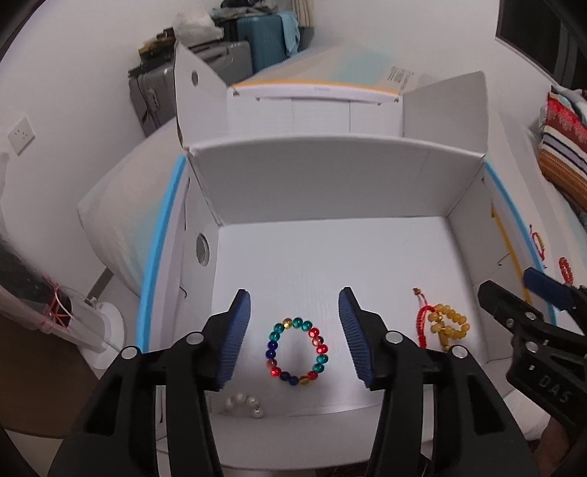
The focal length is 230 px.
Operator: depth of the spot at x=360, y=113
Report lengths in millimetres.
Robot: 373 mm
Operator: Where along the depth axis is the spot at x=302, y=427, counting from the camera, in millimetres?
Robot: 160 mm
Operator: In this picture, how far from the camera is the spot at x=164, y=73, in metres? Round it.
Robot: 0.45 m
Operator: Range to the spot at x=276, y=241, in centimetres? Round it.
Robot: 27 cm
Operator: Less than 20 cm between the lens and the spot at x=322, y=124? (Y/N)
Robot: N
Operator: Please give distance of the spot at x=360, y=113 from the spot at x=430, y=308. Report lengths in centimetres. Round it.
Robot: 35 cm
